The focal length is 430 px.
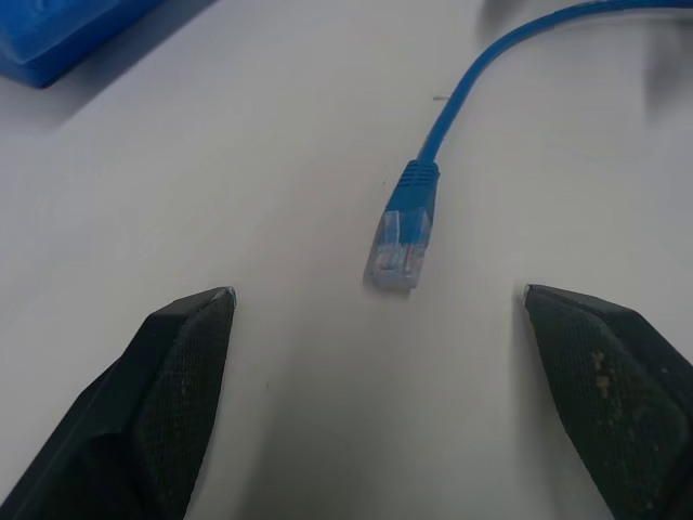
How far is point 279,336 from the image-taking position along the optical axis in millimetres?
99

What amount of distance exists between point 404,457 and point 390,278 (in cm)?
3.9

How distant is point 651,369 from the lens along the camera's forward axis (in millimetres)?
62

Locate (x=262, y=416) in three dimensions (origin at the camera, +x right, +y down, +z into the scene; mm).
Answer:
(-18, 33, 90)

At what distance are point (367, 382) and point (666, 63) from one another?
0.15 meters

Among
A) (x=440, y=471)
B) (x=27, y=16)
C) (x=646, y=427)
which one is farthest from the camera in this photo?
(x=27, y=16)

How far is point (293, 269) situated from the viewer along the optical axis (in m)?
0.11

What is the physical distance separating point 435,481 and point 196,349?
5.2cm

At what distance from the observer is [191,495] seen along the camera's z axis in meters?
0.08

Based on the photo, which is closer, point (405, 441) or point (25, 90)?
point (405, 441)

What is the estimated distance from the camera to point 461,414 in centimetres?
8.9

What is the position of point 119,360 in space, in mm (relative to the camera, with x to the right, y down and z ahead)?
(-36, 16, 67)

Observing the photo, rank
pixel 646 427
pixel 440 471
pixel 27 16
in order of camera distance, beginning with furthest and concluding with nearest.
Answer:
pixel 27 16, pixel 440 471, pixel 646 427

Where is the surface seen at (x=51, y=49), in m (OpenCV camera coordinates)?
(-0.093, -0.067, 0.133)

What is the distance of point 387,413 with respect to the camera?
9.0cm

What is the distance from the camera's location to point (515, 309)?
0.10 m

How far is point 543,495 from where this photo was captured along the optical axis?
81 mm

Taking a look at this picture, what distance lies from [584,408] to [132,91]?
0.537ft

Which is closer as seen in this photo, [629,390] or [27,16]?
[629,390]

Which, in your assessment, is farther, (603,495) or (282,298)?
(282,298)

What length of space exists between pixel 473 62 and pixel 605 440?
11.9 centimetres

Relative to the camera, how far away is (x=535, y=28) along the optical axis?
0.15m
